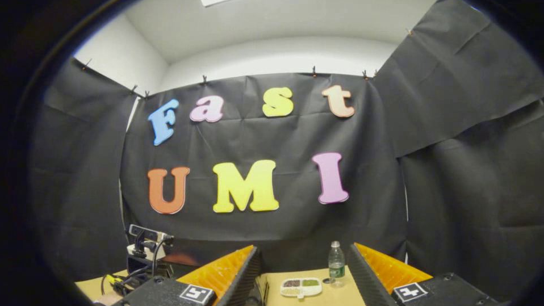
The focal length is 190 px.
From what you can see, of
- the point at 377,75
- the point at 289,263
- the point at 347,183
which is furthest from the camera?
the point at 377,75

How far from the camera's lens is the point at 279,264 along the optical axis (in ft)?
2.560

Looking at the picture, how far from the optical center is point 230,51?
2021 mm

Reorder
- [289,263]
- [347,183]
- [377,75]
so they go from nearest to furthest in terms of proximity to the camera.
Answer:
[289,263], [347,183], [377,75]

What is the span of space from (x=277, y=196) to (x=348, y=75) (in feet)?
3.848

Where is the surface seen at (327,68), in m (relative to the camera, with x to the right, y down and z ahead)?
(0.425, -0.812, 1.324)

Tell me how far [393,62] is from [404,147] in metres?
0.662

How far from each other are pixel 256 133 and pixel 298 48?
62.62 inches

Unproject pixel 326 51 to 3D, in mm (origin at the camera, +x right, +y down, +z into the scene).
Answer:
(583, -1418, 1819)

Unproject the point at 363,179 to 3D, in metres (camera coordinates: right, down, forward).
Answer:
(0.523, 0.166, 0.948)

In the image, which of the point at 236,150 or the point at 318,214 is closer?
the point at 318,214

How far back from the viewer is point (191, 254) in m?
0.757

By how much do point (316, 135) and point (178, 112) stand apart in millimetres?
978

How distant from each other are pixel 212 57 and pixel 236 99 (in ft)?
4.805

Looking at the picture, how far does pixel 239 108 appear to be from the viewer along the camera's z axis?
1.178 metres

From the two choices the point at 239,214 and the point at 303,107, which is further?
the point at 303,107

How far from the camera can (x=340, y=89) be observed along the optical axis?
1184mm

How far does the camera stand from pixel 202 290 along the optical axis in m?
0.061

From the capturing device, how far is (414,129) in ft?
2.495

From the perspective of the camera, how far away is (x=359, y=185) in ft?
3.084

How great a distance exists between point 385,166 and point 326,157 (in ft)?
1.227

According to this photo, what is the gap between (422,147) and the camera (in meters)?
0.699

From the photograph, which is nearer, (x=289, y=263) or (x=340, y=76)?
(x=289, y=263)
